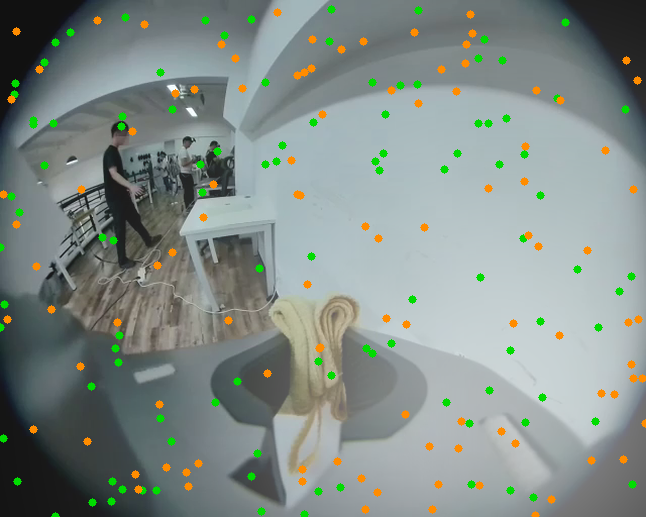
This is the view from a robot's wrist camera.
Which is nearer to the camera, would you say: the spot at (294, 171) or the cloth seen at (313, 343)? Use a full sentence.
Comparing the spot at (294, 171) with the cloth seen at (313, 343), the nearer to the camera is the cloth seen at (313, 343).
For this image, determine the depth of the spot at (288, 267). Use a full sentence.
Along the camera's viewing axis, the spot at (288, 267) is 91.0 cm out.
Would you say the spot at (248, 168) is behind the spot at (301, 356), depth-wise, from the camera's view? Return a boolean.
True
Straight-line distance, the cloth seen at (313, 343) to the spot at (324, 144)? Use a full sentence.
The estimated distance from the spot at (324, 144) to the cloth seen at (313, 343) is 52.5 cm.
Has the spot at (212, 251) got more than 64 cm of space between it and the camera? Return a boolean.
True
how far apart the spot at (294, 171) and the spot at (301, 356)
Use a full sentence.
The spot at (301, 356) lies at a distance from the spot at (294, 171) of about 71.3 cm.
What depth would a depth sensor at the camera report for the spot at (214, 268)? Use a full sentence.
Along the camera's viewing axis, the spot at (214, 268) is 160.5 cm out.
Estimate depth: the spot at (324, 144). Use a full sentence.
The spot at (324, 144) sits 42.1 cm from the camera.
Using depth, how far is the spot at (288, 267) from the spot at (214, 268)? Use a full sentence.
The spot at (288, 267) and the spot at (214, 268) are 128.7 cm apart.
